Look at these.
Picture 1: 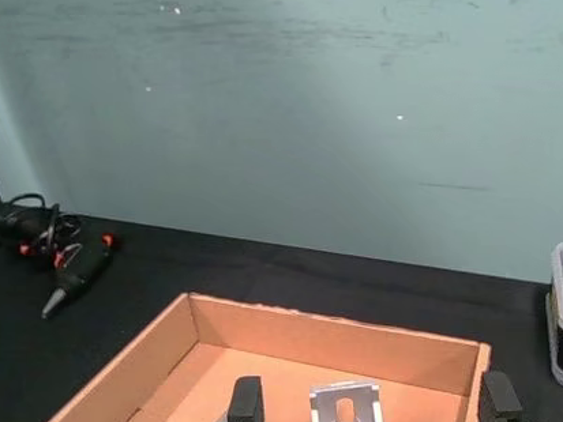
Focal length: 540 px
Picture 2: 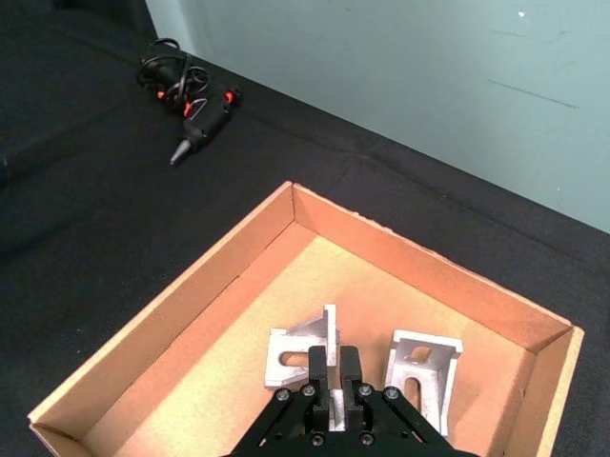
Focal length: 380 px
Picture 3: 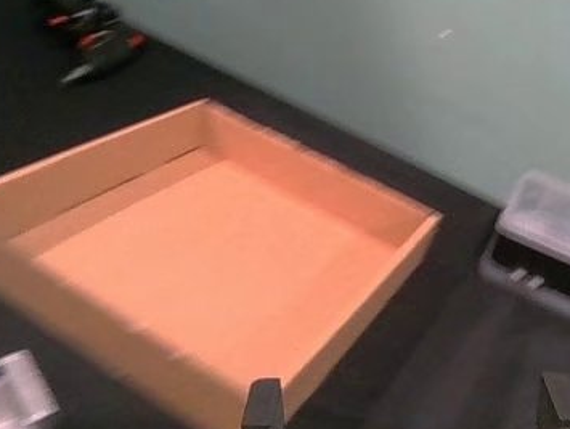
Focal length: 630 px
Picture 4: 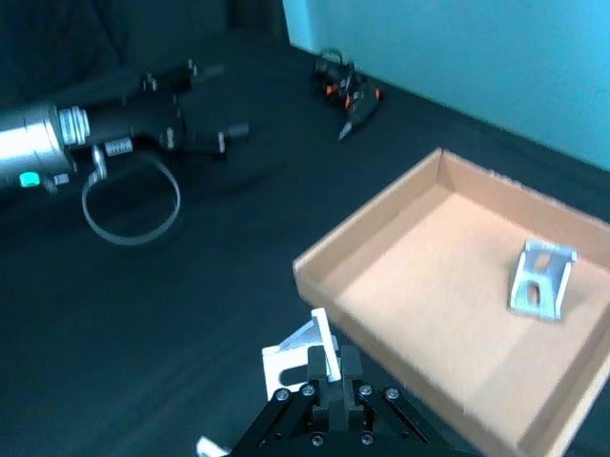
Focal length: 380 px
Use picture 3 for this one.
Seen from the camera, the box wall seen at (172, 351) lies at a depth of 28.6 centimetres.
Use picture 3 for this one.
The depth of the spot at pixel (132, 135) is 43.4 centimetres.
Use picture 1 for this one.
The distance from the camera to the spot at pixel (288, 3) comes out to 67.7 centimetres.
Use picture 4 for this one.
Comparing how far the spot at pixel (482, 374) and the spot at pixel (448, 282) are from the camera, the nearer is the spot at pixel (482, 374).
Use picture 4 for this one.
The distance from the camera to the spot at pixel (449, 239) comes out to 34.9 centimetres.
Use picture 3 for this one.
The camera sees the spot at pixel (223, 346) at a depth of 34.2 centimetres.
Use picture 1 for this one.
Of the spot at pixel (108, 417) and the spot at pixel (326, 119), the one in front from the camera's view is the spot at pixel (108, 417).
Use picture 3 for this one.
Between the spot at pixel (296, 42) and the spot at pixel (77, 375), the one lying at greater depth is the spot at pixel (296, 42).
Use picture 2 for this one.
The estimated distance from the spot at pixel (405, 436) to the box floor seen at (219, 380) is 13.6 centimetres.
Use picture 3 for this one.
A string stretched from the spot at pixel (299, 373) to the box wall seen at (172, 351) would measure 5.6 centimetres.
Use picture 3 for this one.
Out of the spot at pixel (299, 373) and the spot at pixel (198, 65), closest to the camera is the spot at pixel (299, 373).
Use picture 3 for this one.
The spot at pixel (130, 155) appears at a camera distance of 44.2 centimetres.
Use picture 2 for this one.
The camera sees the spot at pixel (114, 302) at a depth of 25.7 centimetres.
